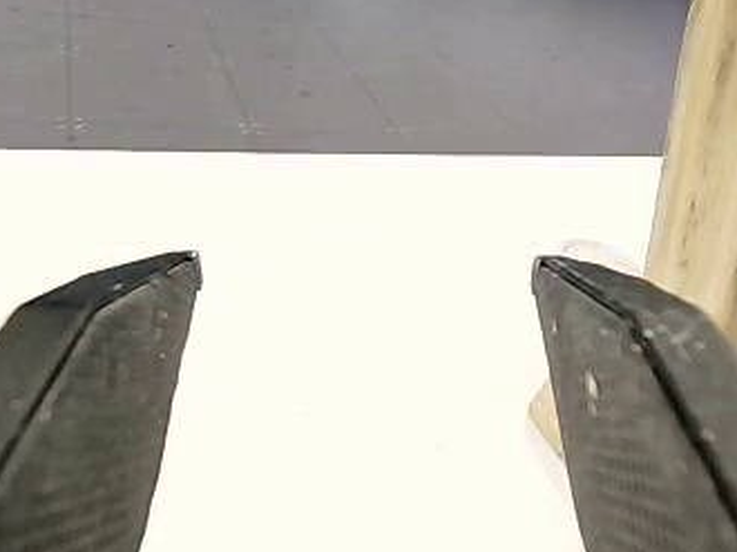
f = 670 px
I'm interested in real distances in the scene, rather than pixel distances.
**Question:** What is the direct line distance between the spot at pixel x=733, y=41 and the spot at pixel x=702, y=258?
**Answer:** 74 millimeters

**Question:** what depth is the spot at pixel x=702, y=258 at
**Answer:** 232 millimeters

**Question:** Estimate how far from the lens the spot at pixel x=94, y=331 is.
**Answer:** 71 millimeters

